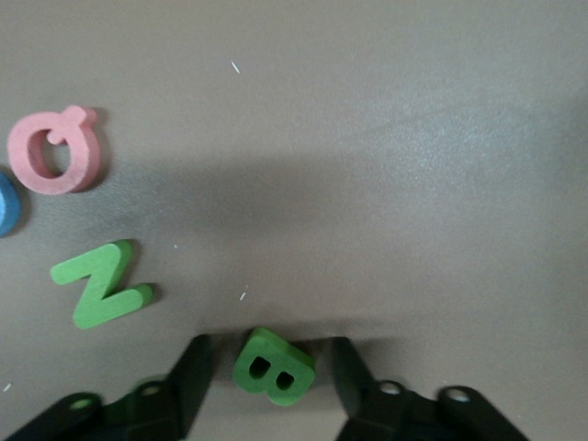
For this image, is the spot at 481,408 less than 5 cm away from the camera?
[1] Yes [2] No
2
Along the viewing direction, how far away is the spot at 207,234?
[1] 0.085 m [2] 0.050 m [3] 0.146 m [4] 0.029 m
3
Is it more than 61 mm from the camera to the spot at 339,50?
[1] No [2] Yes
2
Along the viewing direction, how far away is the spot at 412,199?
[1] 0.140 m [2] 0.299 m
1
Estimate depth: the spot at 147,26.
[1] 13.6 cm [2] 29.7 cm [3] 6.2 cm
1
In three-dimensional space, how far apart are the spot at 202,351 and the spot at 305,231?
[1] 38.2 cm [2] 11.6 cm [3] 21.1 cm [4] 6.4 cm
4
